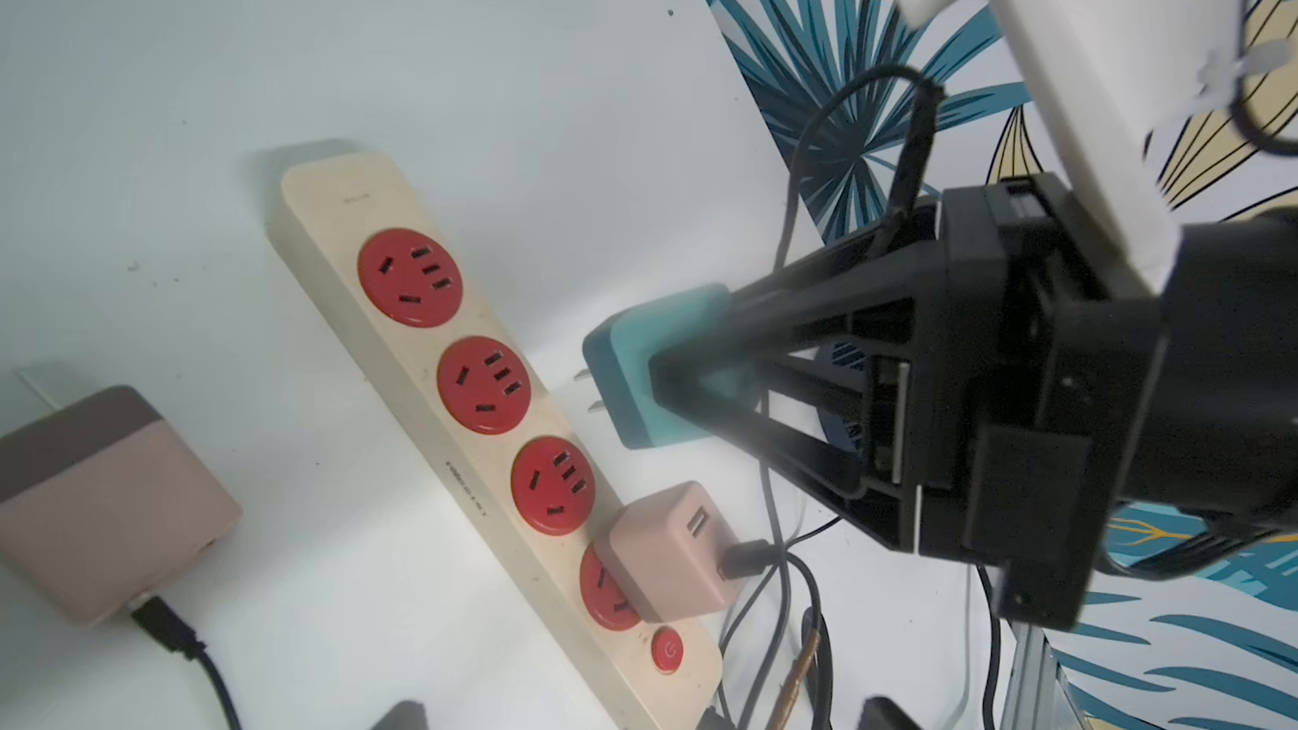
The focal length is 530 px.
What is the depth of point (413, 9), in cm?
27.1
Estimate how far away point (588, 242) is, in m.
0.30
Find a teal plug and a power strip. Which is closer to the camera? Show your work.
Teal plug: at (623, 345), depth ~ 16.3 cm
Power strip: at (361, 246), depth ~ 19.0 cm
Compare the depths: 16.3 < 19.0
Answer: teal plug
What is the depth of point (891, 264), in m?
0.11
